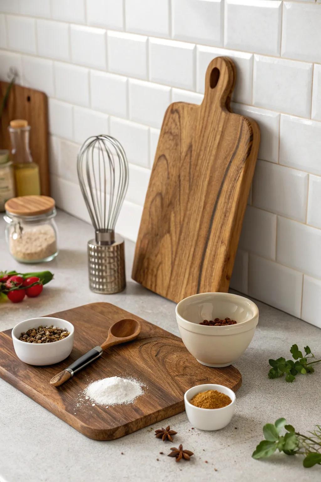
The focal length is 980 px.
camera distance difference the metal balloon whisk seen at (x=104, y=208) vs the pile of white flour seen at (x=113, y=391):
0.46 m
which farther the wooden spoon or the glass jar with wooden lid:
the glass jar with wooden lid
the cream ceramic bowl seen at (x=216, y=337) z distance from camera:
1.30 m
the perforated metal utensil holder depth value:
1.60 m
depth reading for the point at (x=254, y=89):
1.48 m
